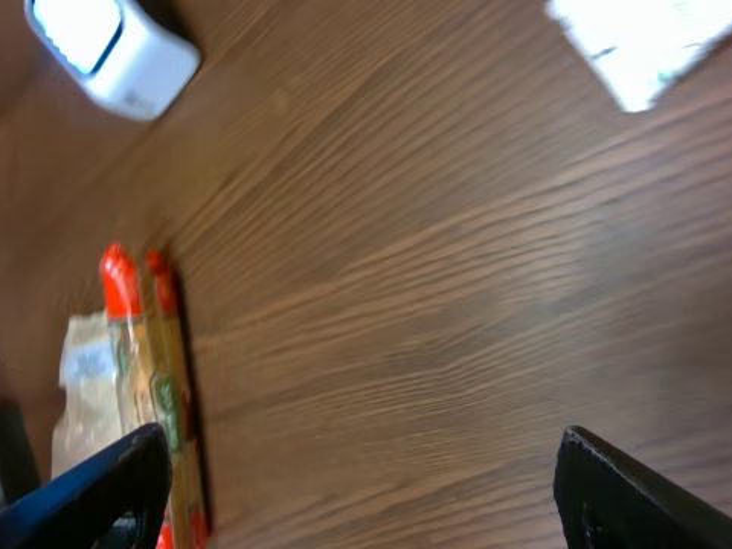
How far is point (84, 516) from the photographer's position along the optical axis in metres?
0.067

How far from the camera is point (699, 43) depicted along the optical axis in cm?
25.5

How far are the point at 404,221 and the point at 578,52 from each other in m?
0.147

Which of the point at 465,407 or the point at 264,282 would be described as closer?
the point at 465,407

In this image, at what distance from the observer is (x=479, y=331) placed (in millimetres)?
328

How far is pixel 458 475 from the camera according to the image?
0.344 meters

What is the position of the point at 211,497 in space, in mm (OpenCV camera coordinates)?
(-151, 218, 479)

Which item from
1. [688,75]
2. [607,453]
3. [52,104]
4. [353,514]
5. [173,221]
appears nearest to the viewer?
[607,453]

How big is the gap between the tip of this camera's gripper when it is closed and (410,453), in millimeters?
286

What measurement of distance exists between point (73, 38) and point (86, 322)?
11.22 inches

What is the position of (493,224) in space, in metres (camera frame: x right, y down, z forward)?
(0.082, -0.032, 0.318)

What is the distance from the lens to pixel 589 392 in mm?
296

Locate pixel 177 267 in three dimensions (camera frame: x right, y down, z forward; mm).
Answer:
(-183, -7, 477)

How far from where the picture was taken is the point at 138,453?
8.2 cm

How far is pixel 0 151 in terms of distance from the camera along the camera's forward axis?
2.099ft

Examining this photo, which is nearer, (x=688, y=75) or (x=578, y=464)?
(x=578, y=464)

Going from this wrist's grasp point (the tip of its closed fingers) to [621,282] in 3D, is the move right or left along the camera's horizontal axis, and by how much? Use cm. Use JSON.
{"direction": "right", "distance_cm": 14.7}

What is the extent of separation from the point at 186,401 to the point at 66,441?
172 millimetres

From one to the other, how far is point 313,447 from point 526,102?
0.305m

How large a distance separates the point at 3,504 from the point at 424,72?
70.5cm

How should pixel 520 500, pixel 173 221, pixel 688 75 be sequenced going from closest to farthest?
pixel 688 75 → pixel 520 500 → pixel 173 221

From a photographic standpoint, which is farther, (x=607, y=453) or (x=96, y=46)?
(x=96, y=46)

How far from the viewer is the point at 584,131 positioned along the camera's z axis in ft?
0.940

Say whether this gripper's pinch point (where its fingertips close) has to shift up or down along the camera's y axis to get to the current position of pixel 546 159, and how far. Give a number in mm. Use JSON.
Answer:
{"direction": "up", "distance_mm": 104}

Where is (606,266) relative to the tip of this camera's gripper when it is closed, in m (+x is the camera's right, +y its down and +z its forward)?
(0.140, -0.039, 0.192)

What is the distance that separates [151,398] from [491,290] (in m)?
0.305

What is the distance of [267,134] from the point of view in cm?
40.7
